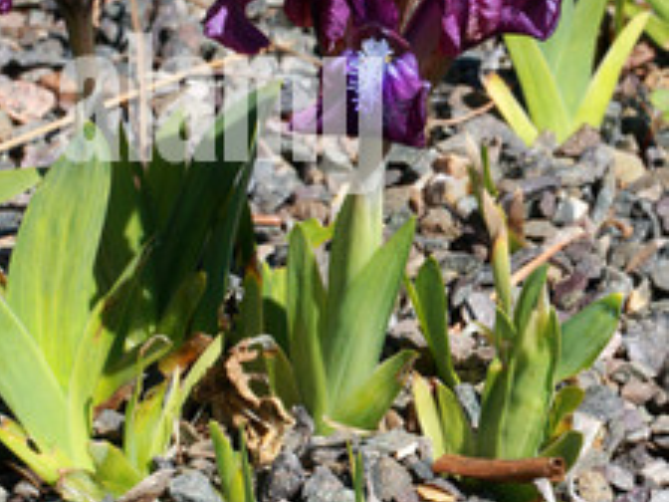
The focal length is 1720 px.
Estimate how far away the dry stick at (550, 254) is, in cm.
297.4
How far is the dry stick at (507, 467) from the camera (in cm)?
245.7
